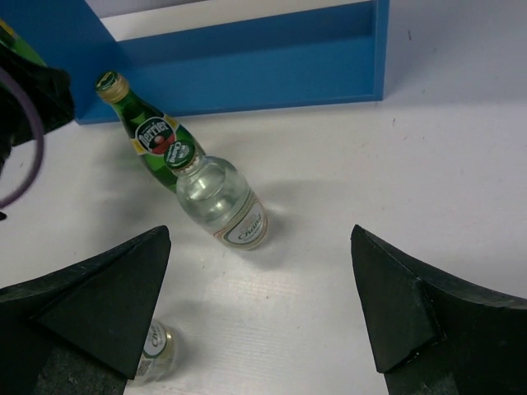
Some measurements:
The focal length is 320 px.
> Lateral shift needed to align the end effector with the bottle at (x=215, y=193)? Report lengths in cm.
4.2 cm to the left.
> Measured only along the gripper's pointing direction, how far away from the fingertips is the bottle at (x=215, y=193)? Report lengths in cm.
That'd be 9.8 cm.
